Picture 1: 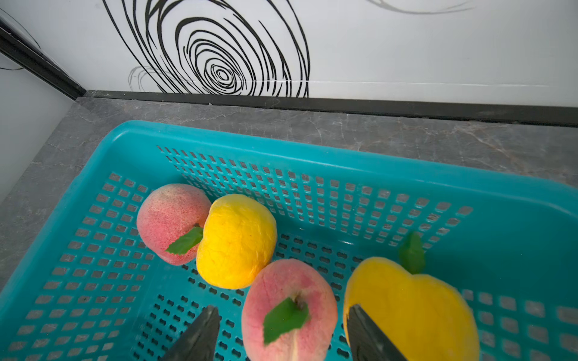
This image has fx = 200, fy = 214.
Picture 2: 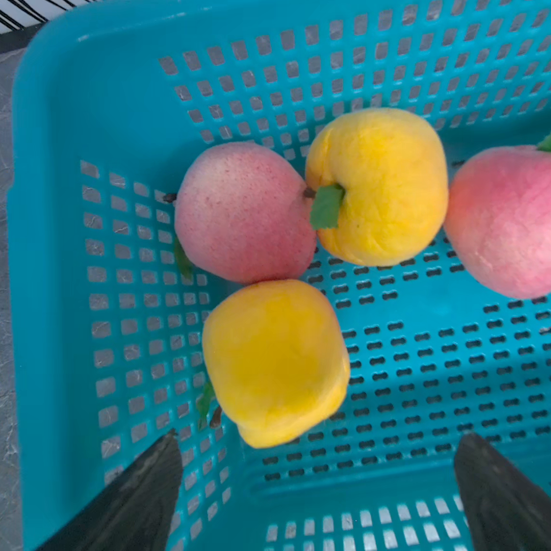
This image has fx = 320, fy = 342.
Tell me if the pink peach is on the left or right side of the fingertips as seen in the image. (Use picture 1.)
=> left
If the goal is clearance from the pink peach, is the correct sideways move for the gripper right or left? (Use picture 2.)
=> left
